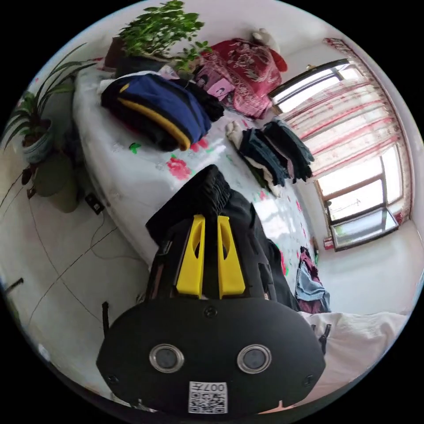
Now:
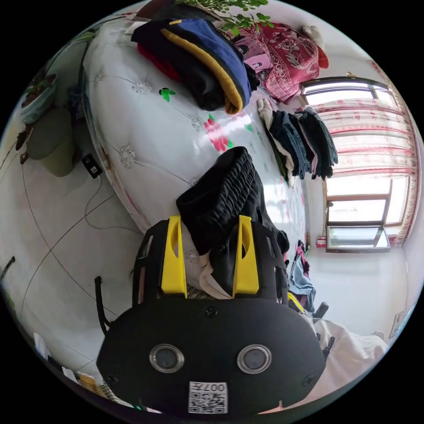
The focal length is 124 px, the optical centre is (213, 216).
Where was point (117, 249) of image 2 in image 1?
[123, 277]
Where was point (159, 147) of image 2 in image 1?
[133, 188]
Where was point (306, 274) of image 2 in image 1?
[315, 278]
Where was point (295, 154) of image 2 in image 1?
[269, 164]
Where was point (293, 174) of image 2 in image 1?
[274, 184]
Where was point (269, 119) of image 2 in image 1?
[237, 140]
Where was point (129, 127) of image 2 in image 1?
[113, 177]
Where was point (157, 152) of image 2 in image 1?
[132, 192]
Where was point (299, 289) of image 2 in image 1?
[309, 295]
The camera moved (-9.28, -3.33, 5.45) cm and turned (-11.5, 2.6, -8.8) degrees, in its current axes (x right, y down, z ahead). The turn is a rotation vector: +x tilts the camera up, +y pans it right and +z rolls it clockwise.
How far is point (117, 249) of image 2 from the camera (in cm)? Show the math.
In image 1: (123, 277)
Lens distortion: too large to triangulate
Estimated depth ≈ 68.2 cm
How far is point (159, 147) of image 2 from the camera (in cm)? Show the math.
In image 1: (133, 188)
Lens distortion: too large to triangulate
Estimated depth ≈ 15.4 cm
